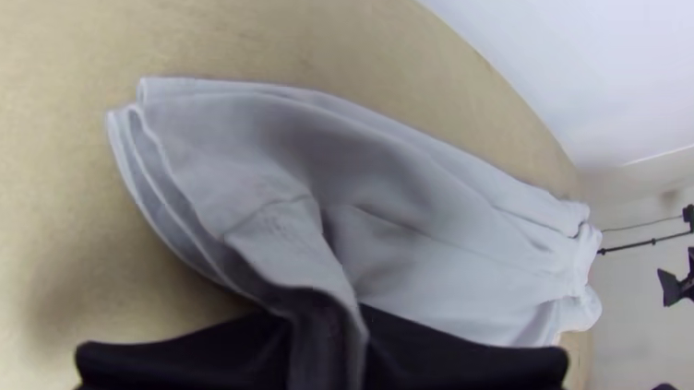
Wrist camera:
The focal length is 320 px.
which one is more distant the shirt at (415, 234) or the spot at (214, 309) The shirt at (415, 234).
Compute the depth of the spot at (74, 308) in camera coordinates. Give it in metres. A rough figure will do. 0.07 metres.
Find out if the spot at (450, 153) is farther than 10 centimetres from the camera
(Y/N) Y.
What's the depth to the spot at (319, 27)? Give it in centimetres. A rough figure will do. 16 centimetres.
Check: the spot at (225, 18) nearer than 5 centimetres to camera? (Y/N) N.
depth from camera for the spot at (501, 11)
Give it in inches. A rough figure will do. 11 inches.
